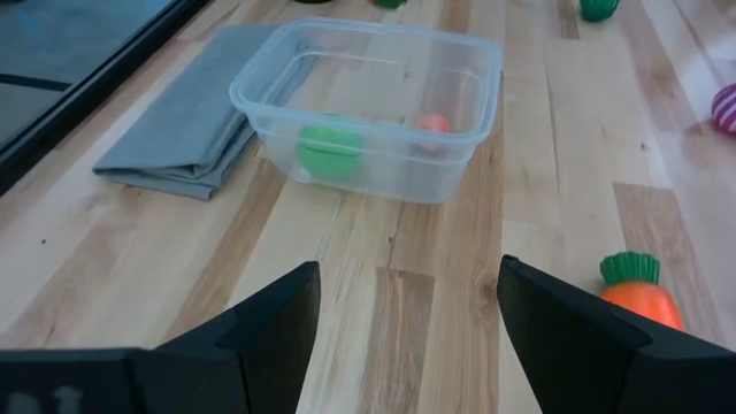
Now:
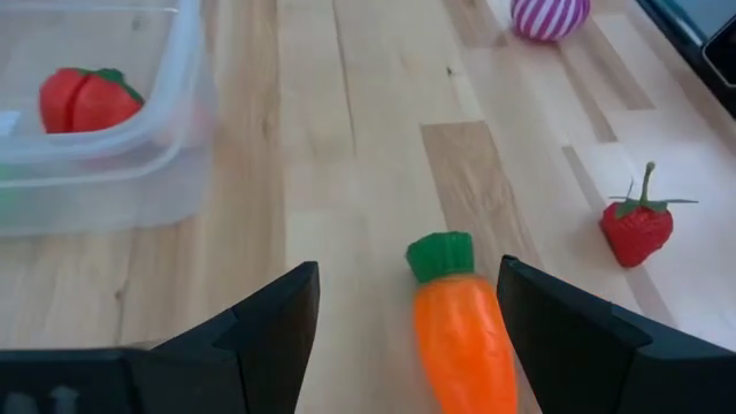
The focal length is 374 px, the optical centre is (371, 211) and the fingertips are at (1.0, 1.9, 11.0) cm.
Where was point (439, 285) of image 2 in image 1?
[630, 286]
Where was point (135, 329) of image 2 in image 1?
[398, 262]
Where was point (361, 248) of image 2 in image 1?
[556, 256]
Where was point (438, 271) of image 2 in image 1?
[630, 277]
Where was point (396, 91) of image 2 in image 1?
[594, 153]
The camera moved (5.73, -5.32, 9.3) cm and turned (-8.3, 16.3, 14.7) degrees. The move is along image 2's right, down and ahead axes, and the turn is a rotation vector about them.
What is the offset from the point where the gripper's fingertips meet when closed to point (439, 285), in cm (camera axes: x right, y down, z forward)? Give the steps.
Same point in image 1: (630, 286)
Lens distortion: small
Without the rotation = (630, 286) rotated by (8.3, -16.3, -14.7) degrees = (497, 179)
Disparity in y = 179 - 285 = -106 px
Pixels from centre = 179 - 211 = -32 px
Depth = (focal length · move down - pixels from centre · move ahead) / disparity = (374 · (-5.32) - (-32) · 9.3) / (-106) = (-1989.68 - (-297.6)) / (-106) = -1692.08 / (-106) = 16.0 cm
Right of the camera = (x - centre x) · depth / focal length = (439 - 371) · 16.0 / 374 = 2.9 cm
Down from the camera = (y - centre y) · depth / focal length = (285 - 211) · 16.0 / 374 = 3.2 cm
From the fingertips = (right, down, depth) - fingertips = (2.9, 3.2, 16.0) - (1.0, 1.9, 11.0) = (1.9, 1.3, 5.0) cm
Would closing now pinch that exact spot? no
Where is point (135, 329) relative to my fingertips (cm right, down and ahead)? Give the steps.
Same point in image 1: (398, 262)
Lens distortion: small
Without the rotation = (398, 262) rotated by (8.3, -16.3, -14.7) degrees = (297, 213)
Disparity in x = 297 - 135 = 162 px
Pixels from centre = 297 - 371 = -74 px
Depth = (focal length · move right - pixels from centre · move ahead) / disparity = (374 · 5.73 - (-74) · 9.3) / 162 = (2143.02 - (-688.2)) / 162 = 2831.22 / 162 = 17.5 cm
Right of the camera ≈ -11.2 cm
Down from the camera ≈ 5.6 cm
From the fingertips = (right, down, depth) - fingertips = (-11.2, 5.6, 17.5) - (1.0, 1.9, 11.0) = (-12.2, 3.7, 6.5) cm
Would closing now pinch that exact spot? no
